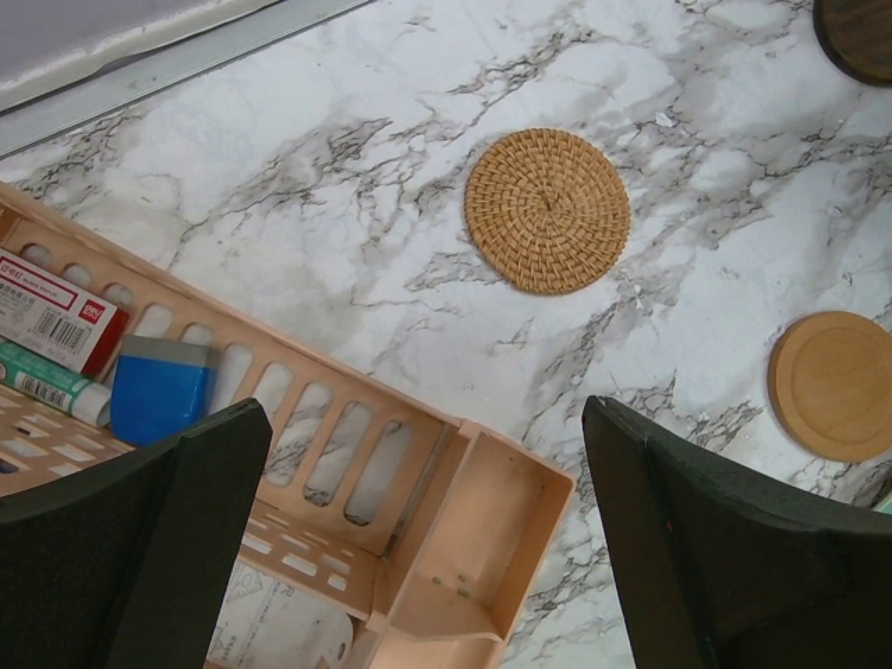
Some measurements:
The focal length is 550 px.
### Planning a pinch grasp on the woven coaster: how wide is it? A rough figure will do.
10 cm.

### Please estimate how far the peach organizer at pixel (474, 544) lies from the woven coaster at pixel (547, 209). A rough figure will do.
19 cm.

